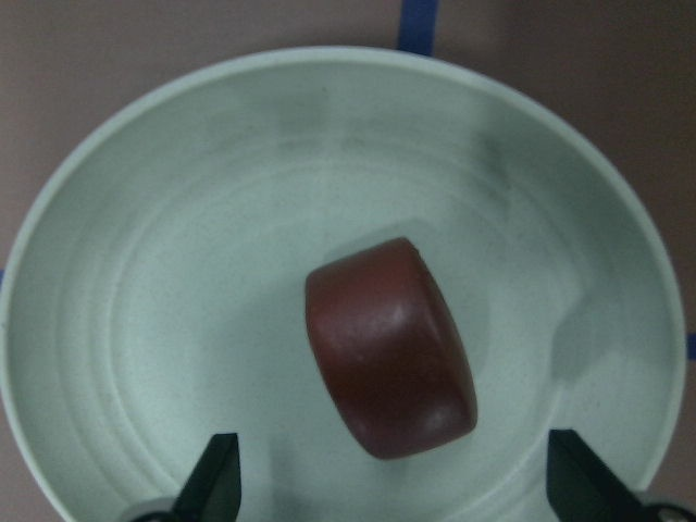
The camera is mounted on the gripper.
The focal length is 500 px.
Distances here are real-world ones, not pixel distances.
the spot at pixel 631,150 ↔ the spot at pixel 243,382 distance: 14.2cm
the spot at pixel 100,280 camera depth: 15.3cm
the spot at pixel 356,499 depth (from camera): 18.5cm
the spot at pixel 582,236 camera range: 14.4cm
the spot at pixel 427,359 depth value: 12.3cm
